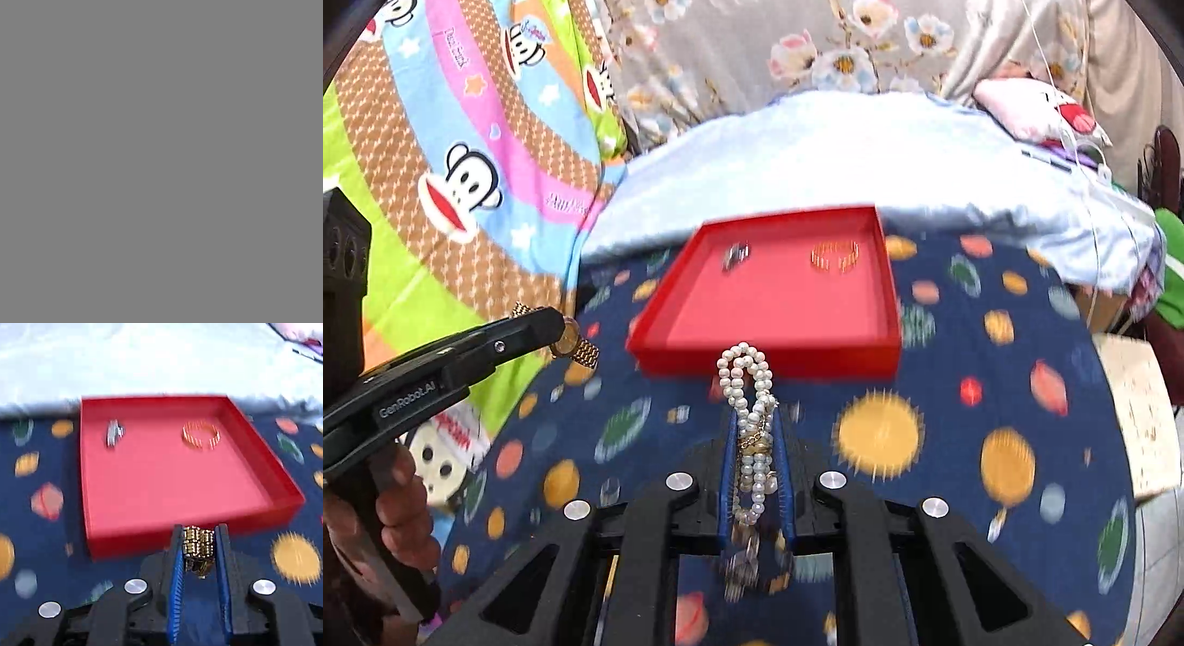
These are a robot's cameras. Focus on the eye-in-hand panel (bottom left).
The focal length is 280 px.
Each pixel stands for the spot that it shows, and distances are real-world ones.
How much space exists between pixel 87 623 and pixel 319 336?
1.180 metres

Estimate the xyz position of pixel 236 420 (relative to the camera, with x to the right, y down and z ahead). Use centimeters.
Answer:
(11.8, -10.1, 42.5)

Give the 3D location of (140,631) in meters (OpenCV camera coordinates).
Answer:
(-0.006, 0.038, 0.067)

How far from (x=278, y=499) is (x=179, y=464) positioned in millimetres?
143

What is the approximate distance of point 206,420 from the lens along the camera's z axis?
1.544 feet

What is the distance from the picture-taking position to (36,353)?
1.661ft

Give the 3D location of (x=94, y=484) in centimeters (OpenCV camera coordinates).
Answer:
(-8.4, 0.1, 34.6)

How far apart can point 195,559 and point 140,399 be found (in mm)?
344

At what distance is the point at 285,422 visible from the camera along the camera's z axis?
51.2cm

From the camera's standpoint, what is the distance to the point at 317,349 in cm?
88.7

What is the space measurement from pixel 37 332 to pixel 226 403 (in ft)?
1.702

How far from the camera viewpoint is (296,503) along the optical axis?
293 mm

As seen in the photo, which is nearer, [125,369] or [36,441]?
[36,441]

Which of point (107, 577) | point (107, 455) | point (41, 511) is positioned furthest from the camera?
point (107, 455)

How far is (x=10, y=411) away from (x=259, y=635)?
0.448 metres

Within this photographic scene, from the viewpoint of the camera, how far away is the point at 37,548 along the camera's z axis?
0.278 m

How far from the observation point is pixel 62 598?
24.5 centimetres

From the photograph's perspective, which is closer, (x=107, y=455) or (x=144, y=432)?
(x=107, y=455)

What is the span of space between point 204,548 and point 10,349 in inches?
24.17

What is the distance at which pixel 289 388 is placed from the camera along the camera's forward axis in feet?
1.825

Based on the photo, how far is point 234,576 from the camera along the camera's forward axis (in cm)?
8.4

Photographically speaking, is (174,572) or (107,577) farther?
(107,577)

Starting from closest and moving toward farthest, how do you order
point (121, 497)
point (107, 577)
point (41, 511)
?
point (107, 577) → point (41, 511) → point (121, 497)
